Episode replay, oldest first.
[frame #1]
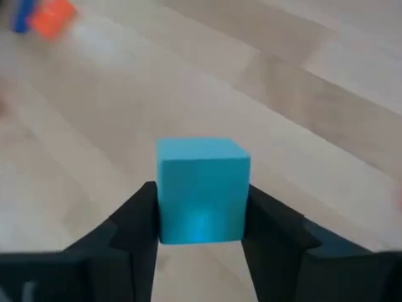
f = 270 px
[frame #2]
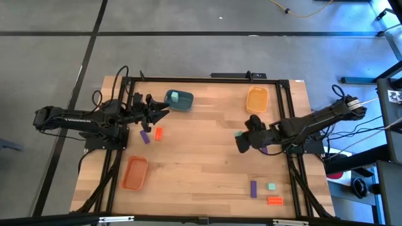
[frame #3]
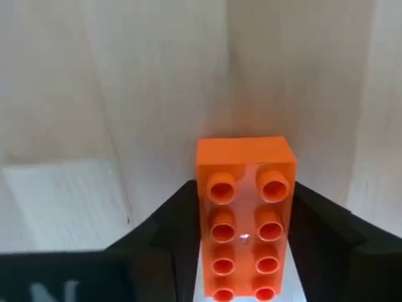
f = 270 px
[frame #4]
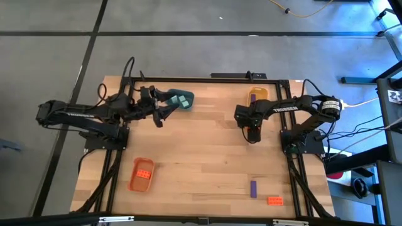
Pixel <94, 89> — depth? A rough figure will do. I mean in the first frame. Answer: Approximately 34 cm
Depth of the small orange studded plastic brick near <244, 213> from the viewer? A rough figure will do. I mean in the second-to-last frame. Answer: Approximately 9 cm
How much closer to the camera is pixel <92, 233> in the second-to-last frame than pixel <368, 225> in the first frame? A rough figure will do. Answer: 10 cm
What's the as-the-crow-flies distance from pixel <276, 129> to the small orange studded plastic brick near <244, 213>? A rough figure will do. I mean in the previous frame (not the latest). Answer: Approximately 3 cm
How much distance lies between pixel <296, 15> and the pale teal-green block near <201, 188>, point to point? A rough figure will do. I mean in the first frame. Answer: Approximately 27 cm
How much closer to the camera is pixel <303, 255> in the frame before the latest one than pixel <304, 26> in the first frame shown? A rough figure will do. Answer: 20 cm
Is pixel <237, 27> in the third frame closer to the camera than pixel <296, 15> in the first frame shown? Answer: Yes
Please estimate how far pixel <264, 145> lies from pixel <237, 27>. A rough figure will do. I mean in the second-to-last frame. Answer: Approximately 4 cm
